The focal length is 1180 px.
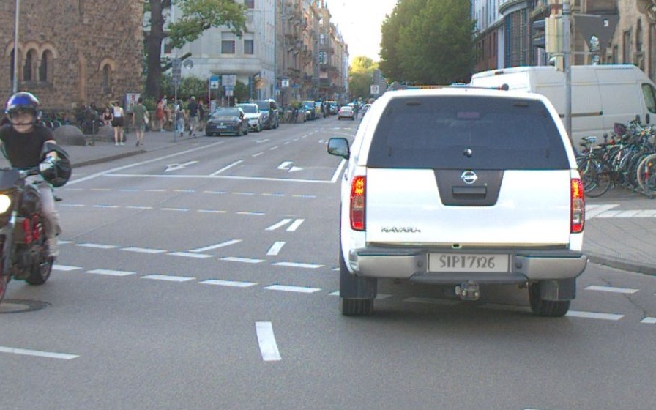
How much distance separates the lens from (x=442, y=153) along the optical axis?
8253 millimetres

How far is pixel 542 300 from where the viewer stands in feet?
31.4

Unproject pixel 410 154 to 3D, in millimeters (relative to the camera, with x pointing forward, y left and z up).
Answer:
(8340, -585, 337)

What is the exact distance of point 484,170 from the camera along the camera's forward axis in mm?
8189

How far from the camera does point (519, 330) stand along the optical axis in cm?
889

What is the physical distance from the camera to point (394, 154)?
8.30 m

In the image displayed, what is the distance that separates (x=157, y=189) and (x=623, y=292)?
1491 centimetres

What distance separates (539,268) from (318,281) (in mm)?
3476

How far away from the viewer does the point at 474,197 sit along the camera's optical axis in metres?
8.28

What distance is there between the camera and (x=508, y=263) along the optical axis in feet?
27.4

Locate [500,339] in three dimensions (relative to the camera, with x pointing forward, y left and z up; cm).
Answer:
(839, -122, -90)

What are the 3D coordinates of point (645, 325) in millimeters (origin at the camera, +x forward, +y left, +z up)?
(8897, -2405, -875)

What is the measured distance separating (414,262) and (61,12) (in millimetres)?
51233

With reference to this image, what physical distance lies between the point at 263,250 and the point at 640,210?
6.72 m

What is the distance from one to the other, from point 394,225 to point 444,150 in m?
0.61

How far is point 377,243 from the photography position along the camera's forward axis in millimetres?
8378

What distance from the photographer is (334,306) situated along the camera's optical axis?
387 inches
